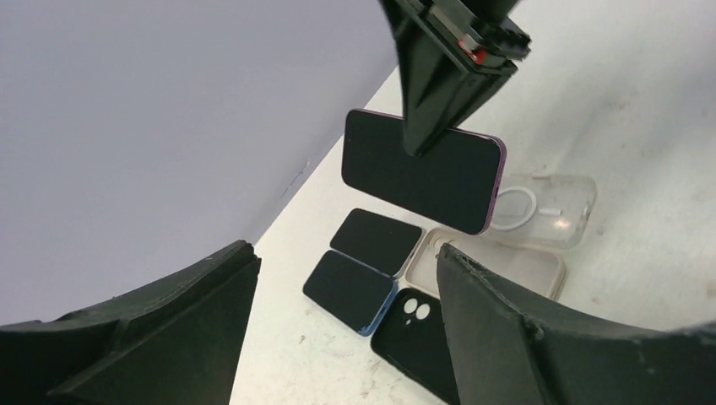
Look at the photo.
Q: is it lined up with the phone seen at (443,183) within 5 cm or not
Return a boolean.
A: False
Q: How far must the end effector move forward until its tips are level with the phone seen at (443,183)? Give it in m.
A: About 0.103 m
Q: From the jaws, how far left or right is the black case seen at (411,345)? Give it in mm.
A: Right: 58 mm
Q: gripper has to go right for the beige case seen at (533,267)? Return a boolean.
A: True
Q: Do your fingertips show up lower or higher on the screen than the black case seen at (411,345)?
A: Higher
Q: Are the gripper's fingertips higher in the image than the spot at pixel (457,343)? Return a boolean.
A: True
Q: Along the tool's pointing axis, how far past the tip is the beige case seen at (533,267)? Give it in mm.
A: About 81 mm
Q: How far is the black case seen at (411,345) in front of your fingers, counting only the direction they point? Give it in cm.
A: About 3.8 cm
